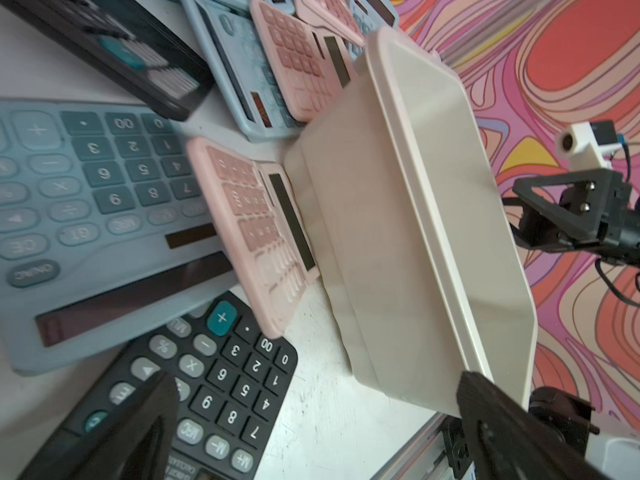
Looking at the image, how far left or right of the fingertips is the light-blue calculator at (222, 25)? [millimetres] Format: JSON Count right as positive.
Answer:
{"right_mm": -100}
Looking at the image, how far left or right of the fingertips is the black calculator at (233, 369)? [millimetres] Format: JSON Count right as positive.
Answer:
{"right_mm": -73}
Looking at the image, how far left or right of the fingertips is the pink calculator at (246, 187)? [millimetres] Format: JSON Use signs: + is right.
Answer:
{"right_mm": -59}
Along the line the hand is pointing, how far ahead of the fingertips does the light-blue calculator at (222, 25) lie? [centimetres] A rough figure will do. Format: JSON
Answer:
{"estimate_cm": 24}
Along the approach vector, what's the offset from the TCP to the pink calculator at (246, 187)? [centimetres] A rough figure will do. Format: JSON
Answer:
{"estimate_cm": 12}
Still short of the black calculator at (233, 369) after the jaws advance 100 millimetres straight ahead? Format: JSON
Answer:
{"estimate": false}
